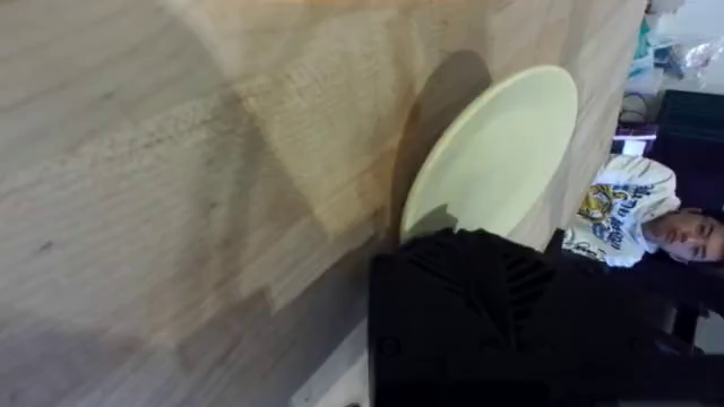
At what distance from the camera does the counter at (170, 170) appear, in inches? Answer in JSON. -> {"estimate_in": 3.5}
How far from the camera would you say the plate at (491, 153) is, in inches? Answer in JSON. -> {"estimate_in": 7.2}
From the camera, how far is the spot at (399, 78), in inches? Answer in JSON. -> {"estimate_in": 6.0}
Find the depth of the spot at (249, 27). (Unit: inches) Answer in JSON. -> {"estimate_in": 3.8}
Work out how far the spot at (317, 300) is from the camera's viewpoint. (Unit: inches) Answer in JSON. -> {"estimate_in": 5.8}
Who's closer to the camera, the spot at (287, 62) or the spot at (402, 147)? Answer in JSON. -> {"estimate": "spot at (287, 62)"}
